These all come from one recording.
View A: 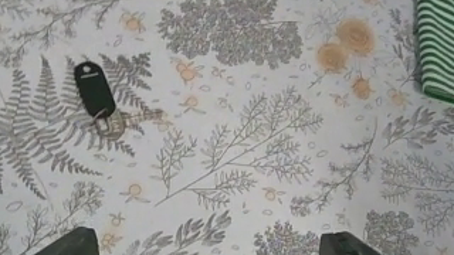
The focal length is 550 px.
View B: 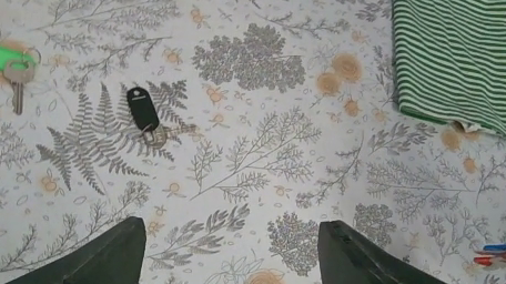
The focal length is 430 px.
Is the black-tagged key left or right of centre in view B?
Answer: Left
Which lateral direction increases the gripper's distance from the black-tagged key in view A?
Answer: Right
